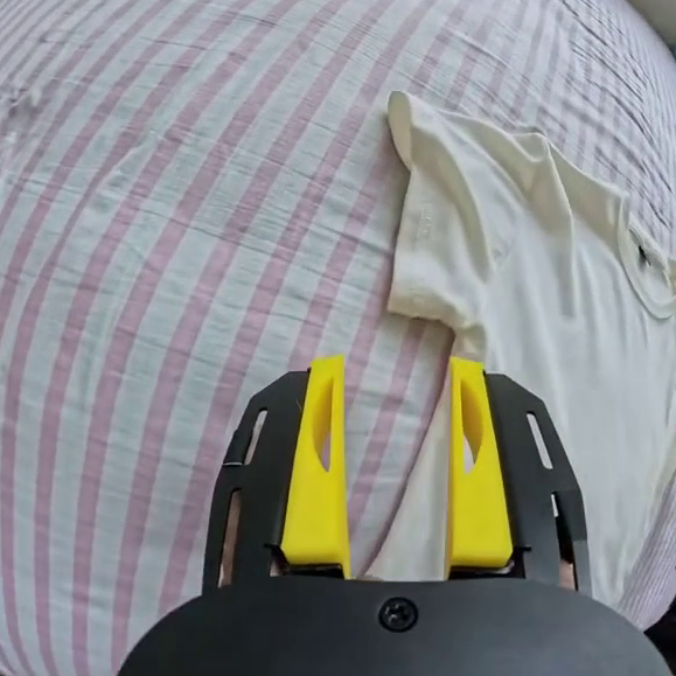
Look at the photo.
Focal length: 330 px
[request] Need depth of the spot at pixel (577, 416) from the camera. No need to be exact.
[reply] 29 centimetres
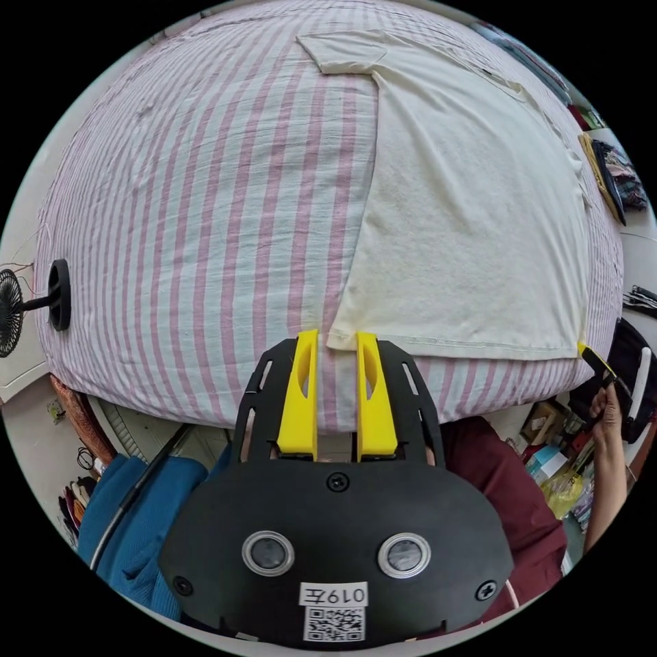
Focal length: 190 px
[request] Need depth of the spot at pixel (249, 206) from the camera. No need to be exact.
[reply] 18 centimetres
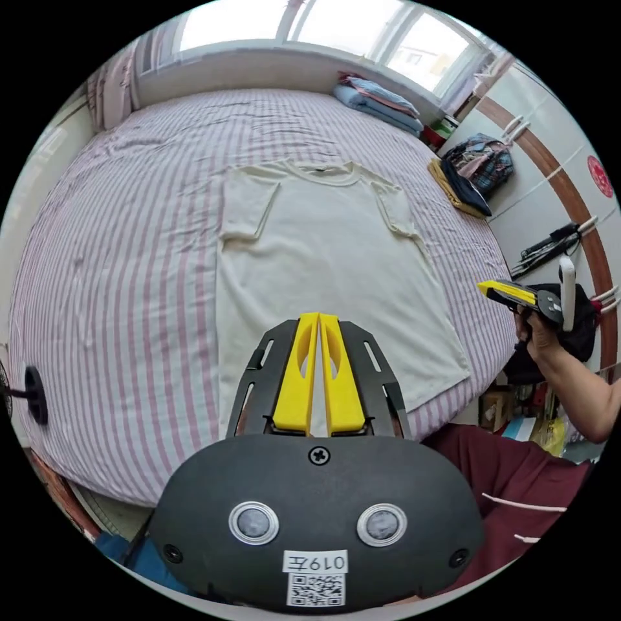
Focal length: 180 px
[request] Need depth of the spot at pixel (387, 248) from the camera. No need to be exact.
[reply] 42 centimetres
